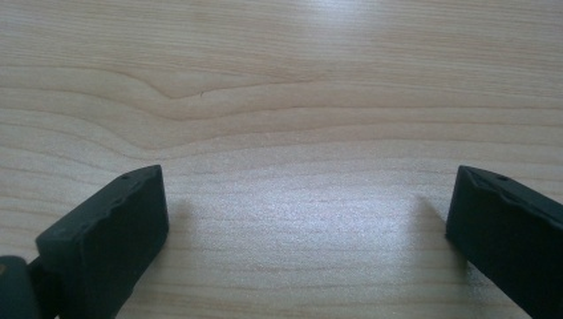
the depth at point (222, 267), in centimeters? About 9.2cm.
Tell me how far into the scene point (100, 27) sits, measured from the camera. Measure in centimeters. 14.1cm from the camera.
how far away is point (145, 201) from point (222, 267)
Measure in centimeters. The distance is about 3.4cm.
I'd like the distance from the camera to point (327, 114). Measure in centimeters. Point (327, 114) sits about 11.8cm away.
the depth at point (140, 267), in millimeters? It's 72mm away.
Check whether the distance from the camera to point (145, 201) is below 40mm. Nope
